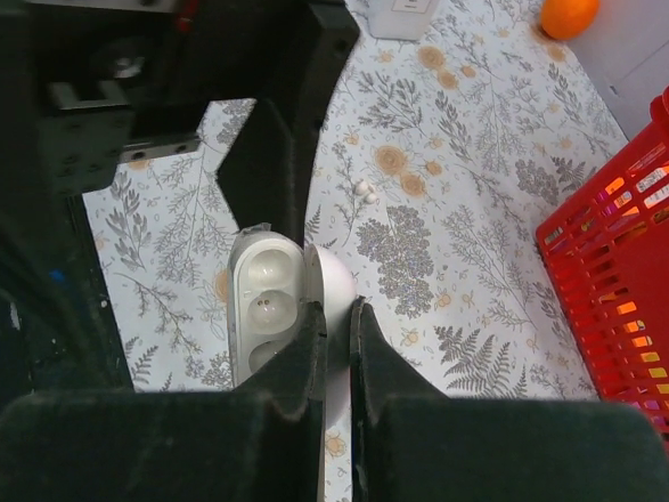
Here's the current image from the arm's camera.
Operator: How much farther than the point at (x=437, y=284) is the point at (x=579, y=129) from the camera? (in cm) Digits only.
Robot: 12.4
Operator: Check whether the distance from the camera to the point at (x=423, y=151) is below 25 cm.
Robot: nope
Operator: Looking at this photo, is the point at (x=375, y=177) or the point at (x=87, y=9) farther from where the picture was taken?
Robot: point at (x=375, y=177)
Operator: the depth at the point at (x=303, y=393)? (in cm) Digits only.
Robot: 7.6
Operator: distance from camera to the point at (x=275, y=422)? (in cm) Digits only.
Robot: 4.3
